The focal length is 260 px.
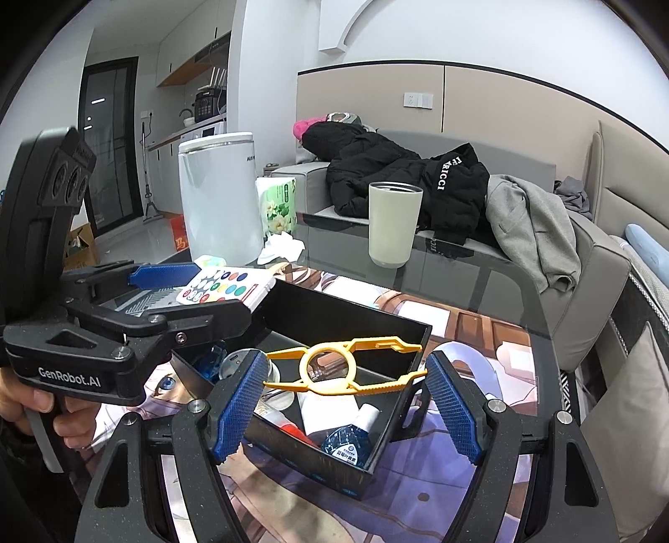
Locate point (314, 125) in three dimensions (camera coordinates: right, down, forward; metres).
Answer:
(-0.156, -0.800, 1.058)

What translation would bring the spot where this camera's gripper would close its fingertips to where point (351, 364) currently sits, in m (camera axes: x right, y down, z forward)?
(0.001, -0.001, -0.011)

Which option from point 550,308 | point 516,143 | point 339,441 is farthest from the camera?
point 516,143

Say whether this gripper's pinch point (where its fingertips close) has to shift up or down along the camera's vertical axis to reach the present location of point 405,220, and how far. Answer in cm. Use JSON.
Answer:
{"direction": "up", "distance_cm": 14.0}

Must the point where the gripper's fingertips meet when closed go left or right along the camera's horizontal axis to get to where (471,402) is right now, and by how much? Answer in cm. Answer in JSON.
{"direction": "right", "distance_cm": 4.2}

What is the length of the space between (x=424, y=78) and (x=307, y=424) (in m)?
1.629

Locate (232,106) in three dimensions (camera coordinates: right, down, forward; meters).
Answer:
(-0.677, -1.089, 1.125)

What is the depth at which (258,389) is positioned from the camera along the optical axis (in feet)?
0.329

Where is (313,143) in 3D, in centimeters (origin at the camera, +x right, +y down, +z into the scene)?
(-15.5, -68.9, 106.5)

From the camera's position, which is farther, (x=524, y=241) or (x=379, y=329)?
(x=524, y=241)

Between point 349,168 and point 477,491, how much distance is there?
1.040 metres

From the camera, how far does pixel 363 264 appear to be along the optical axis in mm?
430

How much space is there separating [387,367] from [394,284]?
177mm

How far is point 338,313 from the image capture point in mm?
215

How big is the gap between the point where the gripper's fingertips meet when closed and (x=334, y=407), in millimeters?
63

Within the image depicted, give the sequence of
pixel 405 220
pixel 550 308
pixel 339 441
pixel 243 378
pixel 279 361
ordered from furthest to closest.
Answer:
pixel 550 308
pixel 405 220
pixel 279 361
pixel 339 441
pixel 243 378

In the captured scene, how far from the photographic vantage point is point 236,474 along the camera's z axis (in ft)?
0.456

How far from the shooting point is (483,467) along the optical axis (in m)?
0.047

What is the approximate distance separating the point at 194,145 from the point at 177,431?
0.380 m

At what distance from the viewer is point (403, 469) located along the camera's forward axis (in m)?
0.152

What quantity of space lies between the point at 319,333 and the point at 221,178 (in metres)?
0.280

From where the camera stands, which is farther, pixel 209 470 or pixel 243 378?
pixel 243 378

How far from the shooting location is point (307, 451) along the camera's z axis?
0.353ft

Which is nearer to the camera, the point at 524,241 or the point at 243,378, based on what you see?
the point at 243,378

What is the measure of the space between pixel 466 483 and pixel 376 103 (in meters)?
1.689

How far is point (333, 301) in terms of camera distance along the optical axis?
0.211 metres

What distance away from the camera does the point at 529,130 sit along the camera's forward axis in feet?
2.897
